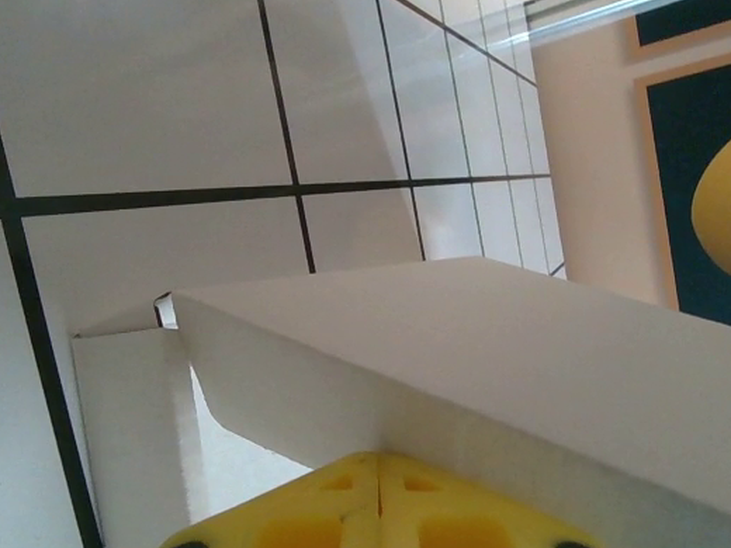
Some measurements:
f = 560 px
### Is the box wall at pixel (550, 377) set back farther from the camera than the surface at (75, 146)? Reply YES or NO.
NO

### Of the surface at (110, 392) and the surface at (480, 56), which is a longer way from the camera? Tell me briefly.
My answer is the surface at (480, 56).

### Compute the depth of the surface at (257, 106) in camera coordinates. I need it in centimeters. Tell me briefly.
Close to 18.3 cm.

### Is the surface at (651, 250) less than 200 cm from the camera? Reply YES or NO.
YES

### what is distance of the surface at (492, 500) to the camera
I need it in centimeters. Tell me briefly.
Close to 7.4 cm.

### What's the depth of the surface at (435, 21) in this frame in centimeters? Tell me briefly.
It's 34.6 cm away.

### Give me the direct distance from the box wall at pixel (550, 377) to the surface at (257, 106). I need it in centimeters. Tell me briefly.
Looks like 13.0 cm.

